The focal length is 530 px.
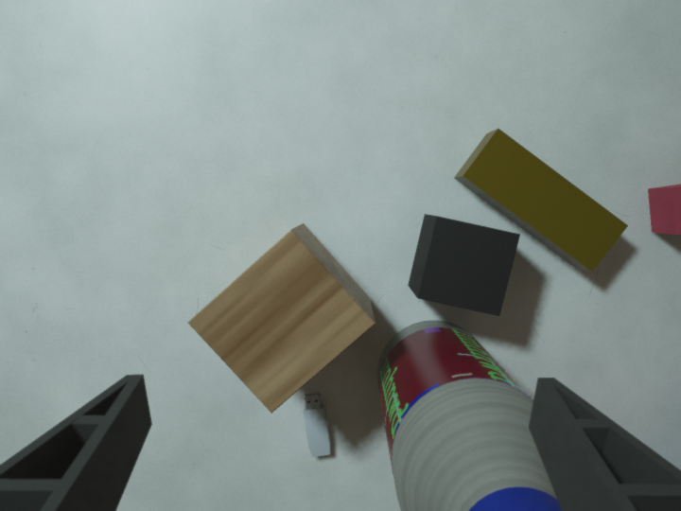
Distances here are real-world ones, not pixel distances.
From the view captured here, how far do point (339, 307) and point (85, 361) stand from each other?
0.465ft

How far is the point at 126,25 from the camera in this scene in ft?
0.796

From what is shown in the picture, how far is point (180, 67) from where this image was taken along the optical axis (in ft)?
0.802

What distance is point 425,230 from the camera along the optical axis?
237 mm

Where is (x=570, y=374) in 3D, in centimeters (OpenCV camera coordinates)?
(11.1, 5.7, 25.7)

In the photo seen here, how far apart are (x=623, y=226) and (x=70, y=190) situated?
251mm

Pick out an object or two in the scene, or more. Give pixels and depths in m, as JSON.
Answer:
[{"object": "bottle", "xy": [458, 426], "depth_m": 0.150}, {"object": "block", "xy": [286, 317], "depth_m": 0.197}, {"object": "plug", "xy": [317, 425], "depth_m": 0.255}, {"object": "cube", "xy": [462, 264], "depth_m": 0.217}]

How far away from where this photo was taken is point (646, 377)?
25.7cm

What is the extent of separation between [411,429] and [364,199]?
0.119m

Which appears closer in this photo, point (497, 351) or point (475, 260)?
point (475, 260)

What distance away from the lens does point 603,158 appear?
246mm

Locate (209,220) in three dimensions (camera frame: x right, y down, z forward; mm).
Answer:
(-62, -16, 251)

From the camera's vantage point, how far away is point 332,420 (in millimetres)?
261

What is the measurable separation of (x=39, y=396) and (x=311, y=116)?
0.189 m

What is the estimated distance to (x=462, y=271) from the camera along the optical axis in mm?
218

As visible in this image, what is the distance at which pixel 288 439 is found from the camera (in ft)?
0.859
